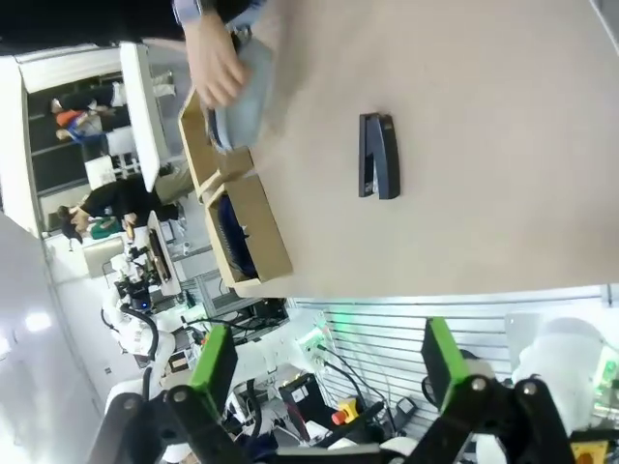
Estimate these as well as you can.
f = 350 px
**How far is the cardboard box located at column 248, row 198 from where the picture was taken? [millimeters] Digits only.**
769

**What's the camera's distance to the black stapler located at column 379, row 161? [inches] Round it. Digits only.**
18

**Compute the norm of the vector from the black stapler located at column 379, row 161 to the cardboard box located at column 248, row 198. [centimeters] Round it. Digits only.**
40

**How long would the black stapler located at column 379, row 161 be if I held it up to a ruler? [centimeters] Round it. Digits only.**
11

